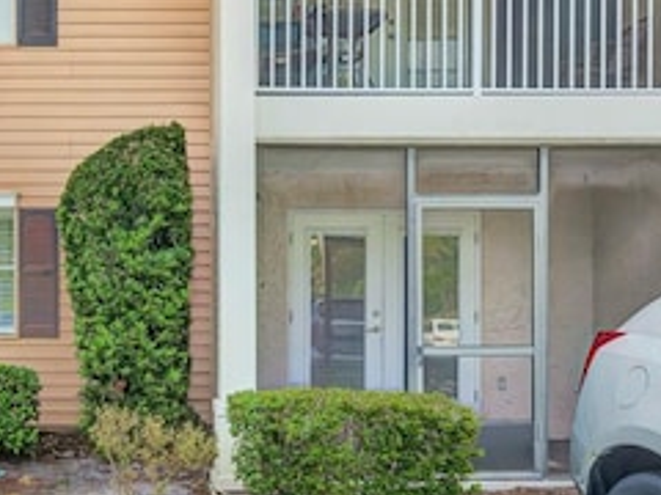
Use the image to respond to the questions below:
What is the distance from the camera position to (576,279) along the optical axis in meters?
8.98

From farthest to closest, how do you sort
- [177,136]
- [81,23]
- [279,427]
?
[81,23] → [177,136] → [279,427]

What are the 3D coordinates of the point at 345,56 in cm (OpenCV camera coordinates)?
(6, -165, 803)

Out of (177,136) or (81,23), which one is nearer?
(177,136)

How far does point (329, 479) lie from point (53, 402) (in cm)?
434

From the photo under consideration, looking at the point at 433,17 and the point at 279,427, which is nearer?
the point at 279,427

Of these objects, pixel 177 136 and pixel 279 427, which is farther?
pixel 177 136

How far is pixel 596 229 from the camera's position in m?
8.88

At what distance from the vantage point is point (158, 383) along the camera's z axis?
23.3 feet

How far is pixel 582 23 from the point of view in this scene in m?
8.52

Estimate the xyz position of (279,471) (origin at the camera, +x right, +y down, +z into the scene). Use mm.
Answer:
(-327, 1422, 5332)

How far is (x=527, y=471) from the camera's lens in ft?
24.4

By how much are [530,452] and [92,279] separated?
409cm

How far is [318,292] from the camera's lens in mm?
8401

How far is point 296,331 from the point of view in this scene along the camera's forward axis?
27.7ft

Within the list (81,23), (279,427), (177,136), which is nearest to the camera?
(279,427)

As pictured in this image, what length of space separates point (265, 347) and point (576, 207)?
3180 mm

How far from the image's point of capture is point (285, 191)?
7.86m

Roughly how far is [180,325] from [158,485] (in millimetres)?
2027

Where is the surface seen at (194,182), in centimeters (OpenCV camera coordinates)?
(-147, -67, 911)

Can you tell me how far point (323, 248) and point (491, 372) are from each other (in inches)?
74.5

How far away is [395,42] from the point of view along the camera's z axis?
837cm

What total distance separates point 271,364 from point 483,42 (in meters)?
3.41
